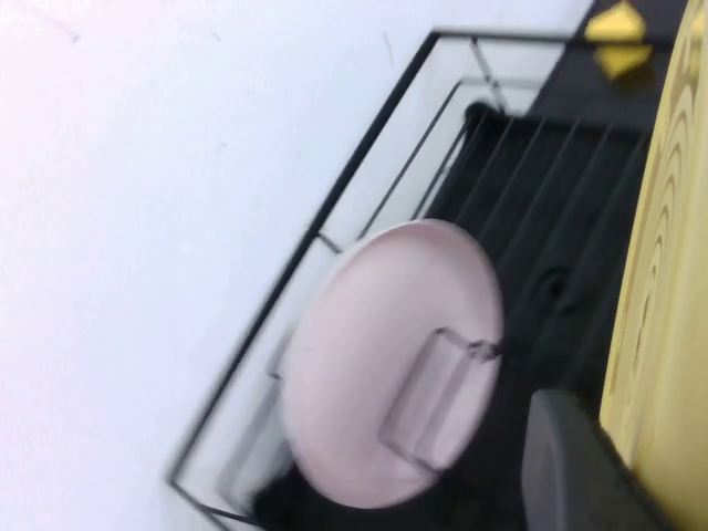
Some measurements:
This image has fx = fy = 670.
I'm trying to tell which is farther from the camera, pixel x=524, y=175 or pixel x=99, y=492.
pixel x=524, y=175
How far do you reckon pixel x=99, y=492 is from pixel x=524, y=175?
approximately 412 mm
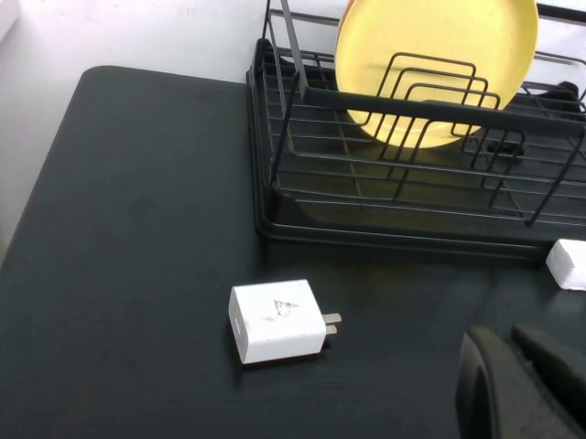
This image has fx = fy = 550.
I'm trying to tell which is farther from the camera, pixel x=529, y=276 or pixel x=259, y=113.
pixel x=259, y=113
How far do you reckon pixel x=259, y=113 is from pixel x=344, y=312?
approximately 273 mm
